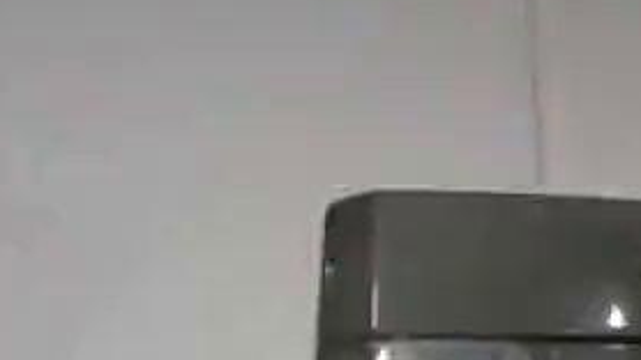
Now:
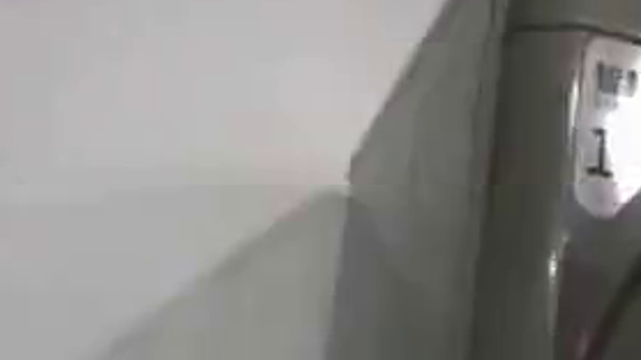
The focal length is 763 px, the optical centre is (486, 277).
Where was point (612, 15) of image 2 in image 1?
[405, 320]
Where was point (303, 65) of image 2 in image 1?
[286, 344]
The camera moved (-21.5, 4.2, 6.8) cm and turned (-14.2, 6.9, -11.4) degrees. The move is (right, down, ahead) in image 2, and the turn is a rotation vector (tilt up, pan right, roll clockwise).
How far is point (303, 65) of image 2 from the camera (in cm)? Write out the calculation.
In image 1: (286, 344)
Lens distortion: small
Without the rotation = (286, 344) rotated by (14.2, -6.9, 11.4) degrees = (190, 100)
Shift in x = 190 - 303 = -113 px
Pixels from centre = 190 - 486 = -296 px
Depth = (focal length · move right - pixels from centre · move ahead) / shift = (763 · (-21.5) - (-296) · 6.8) / (-113) = (-16404.5 - (-2012.8)) / (-113) = -14391.7 / (-113) = 127.4 cm
